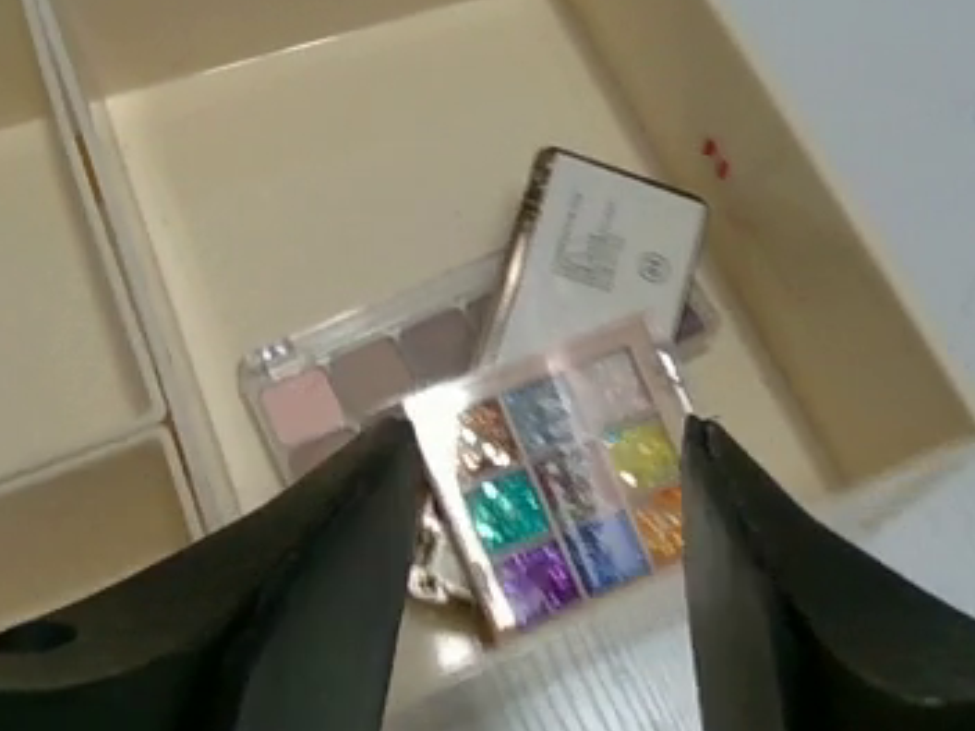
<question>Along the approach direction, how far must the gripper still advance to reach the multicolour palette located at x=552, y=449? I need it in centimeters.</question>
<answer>6.9 centimeters</answer>
